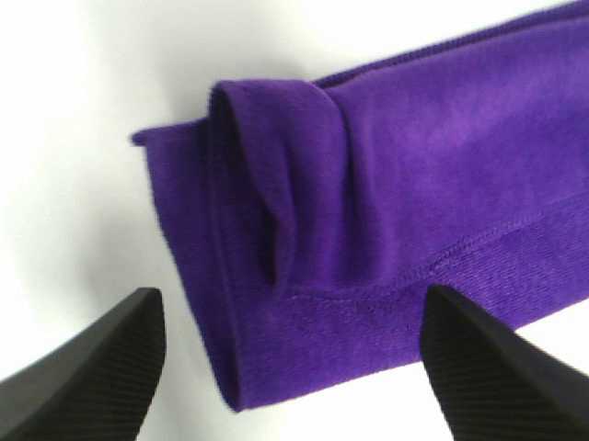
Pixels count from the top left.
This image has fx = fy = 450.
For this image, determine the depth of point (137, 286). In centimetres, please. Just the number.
17.9
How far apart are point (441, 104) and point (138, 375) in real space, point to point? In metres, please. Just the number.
0.143
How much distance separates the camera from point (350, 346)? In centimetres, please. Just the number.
18.5
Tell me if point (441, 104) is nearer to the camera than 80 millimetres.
no
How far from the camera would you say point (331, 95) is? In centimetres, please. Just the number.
17.0
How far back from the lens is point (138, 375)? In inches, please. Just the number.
4.0
